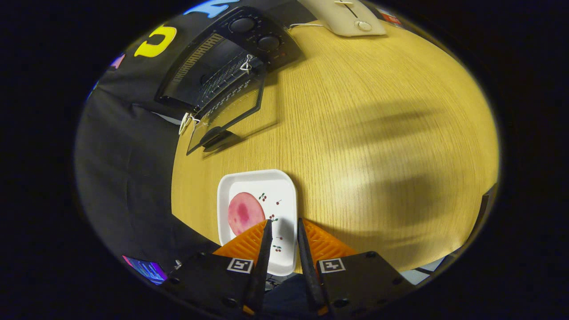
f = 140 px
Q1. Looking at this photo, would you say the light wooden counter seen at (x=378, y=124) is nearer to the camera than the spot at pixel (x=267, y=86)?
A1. Yes

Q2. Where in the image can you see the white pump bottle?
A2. I'd need a view that shows the white pump bottle, and this one doesn't.

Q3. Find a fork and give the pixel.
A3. No fork in view, so I can't say.

